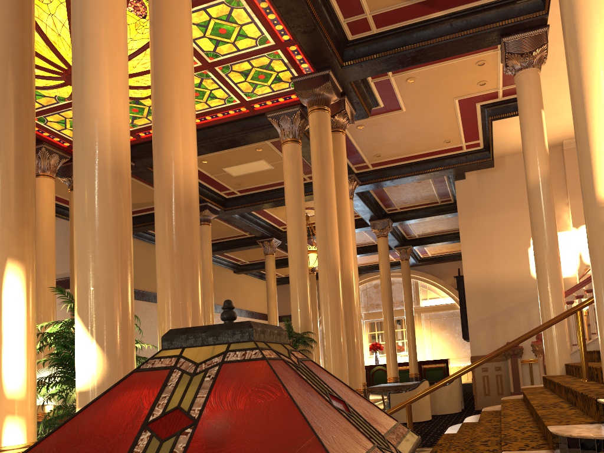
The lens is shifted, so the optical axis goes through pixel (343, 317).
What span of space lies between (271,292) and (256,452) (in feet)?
56.1

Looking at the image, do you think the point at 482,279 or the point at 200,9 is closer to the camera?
the point at 200,9

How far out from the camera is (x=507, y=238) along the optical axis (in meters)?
12.8

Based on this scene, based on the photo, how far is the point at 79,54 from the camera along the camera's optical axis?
3333 millimetres

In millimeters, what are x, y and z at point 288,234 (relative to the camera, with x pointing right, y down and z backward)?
(-975, -1467, -9018)

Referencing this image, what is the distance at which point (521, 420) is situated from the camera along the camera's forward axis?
4.83 meters

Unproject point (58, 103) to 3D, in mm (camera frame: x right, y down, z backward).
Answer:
(-4933, -3680, -8804)

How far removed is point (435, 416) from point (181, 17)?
32.4 ft

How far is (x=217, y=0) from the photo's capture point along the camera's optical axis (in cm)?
672

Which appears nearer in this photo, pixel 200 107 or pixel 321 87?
pixel 321 87

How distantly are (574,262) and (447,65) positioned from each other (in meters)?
6.09

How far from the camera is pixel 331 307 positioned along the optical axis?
7.75 metres

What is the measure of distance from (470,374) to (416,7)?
725 inches

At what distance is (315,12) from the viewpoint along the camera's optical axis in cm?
675

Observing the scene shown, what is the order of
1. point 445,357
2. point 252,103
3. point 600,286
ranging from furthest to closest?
point 445,357 → point 252,103 → point 600,286

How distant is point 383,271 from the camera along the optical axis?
1615 cm

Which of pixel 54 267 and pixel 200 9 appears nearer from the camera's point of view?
pixel 200 9

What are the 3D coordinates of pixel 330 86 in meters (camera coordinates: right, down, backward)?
(-0.23, -3.62, -8.02)

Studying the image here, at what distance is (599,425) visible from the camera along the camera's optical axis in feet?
10.1

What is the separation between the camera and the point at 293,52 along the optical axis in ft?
26.0

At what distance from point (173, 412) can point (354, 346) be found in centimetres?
813

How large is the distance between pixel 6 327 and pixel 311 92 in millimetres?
6127

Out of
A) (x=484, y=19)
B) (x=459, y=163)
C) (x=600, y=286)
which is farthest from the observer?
(x=459, y=163)
